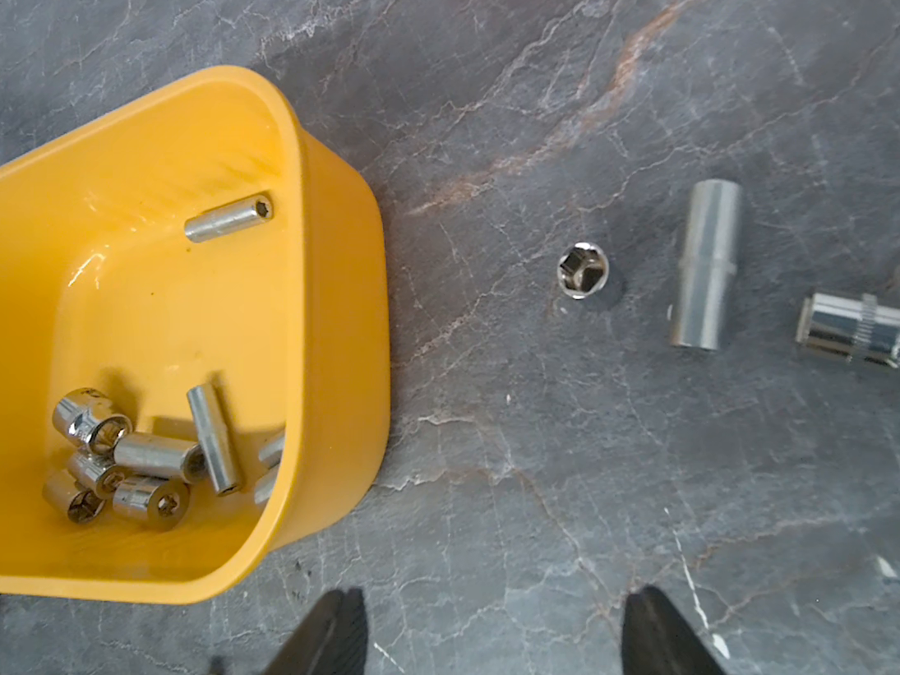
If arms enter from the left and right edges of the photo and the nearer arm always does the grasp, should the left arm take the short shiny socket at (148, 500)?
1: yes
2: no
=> 1
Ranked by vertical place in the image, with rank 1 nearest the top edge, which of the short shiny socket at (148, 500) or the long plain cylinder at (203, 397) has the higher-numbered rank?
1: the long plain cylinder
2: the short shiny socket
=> 2
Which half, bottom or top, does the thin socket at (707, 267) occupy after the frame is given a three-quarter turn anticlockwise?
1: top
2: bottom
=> 2
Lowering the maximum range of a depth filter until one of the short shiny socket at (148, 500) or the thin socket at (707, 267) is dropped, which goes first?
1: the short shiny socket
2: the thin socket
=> 1
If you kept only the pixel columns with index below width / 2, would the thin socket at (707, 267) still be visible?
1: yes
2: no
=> 2
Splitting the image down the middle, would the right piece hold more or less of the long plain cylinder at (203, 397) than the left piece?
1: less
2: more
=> 1
